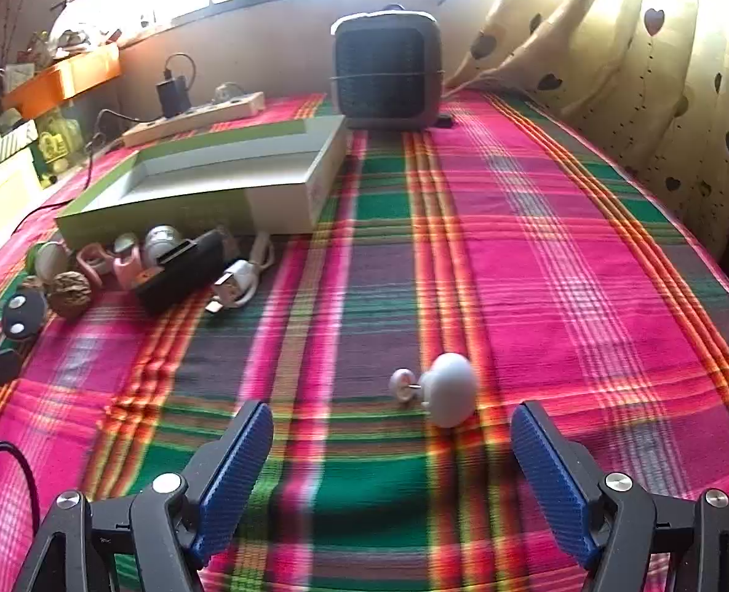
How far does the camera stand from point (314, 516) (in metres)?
0.107

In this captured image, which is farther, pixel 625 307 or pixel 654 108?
pixel 654 108

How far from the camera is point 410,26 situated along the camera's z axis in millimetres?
298

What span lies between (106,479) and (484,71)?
26.60 inches

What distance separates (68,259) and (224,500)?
28.3 centimetres

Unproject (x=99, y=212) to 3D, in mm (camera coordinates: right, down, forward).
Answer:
(-203, -65, 232)

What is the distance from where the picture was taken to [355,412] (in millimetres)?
138

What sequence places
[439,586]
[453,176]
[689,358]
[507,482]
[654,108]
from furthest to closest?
[654,108]
[453,176]
[689,358]
[507,482]
[439,586]

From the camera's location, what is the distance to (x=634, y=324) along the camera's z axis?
0.152m

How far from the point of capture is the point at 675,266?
18.3cm

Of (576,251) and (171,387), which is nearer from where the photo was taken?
(171,387)

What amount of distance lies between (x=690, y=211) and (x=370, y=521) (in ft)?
2.948

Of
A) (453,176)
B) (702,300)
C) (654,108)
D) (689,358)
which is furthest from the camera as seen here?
(654,108)

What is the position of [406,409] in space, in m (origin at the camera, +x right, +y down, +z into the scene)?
(0.016, 0.043, 0.137)

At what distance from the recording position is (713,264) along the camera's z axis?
0.181 meters

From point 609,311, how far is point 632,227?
0.347ft

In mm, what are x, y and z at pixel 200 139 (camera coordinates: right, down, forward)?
(-168, -159, 337)

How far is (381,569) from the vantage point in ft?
0.303

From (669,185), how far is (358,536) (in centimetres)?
81.9

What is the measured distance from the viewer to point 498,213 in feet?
0.774

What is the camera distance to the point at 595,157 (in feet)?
1.047

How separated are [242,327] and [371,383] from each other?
7.2 cm

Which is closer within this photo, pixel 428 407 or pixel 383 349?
pixel 428 407
